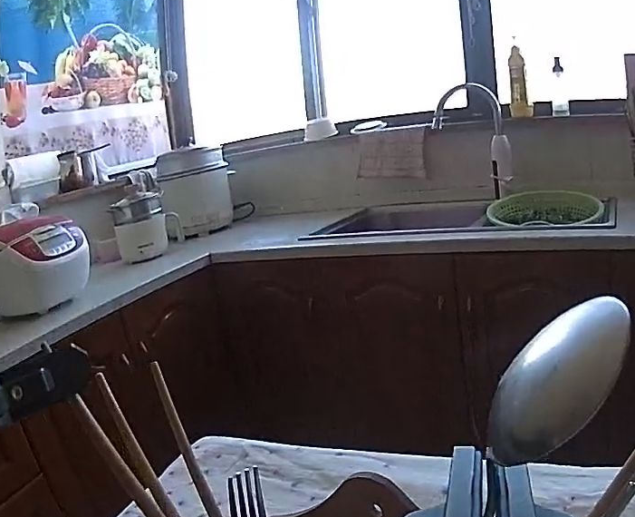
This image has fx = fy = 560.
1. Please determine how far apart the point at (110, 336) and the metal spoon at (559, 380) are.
1.31 meters
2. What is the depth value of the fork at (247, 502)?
0.26 meters
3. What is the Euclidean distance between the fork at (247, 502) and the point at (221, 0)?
2.40 meters
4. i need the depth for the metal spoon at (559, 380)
0.10 meters
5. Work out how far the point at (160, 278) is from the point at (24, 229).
0.39 meters
